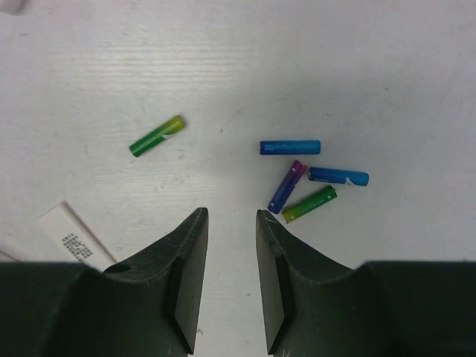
Q1. Were the green battery at column 328, row 193 exchanged with an item placed at the very middle of the picture, in which direction, right or left, would the item be carried?
A1. right

Q2. To find the green battery at column 328, row 193 in a copy of this photo rotated 180 degrees, should you look on the left or right?
A2. left

